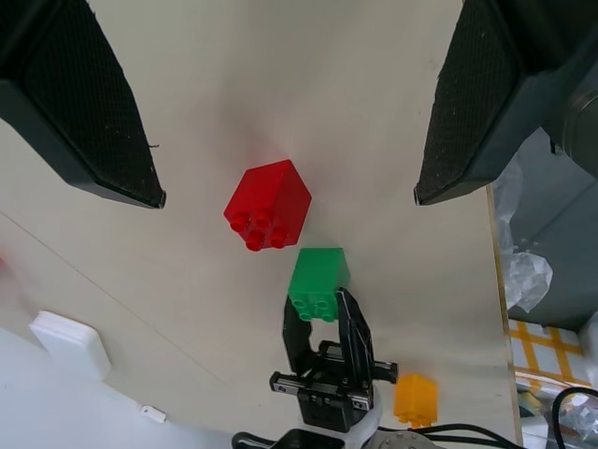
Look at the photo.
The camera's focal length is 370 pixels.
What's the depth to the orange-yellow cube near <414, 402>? 35.3 centimetres
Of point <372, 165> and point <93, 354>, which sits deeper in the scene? point <93, 354>
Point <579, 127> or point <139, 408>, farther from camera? point <139, 408>
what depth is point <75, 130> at 6.7 centimetres
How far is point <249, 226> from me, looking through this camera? 20.1 centimetres
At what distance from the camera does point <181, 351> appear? 49.5 centimetres
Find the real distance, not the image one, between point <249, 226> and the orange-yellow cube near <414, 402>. 26.2 centimetres
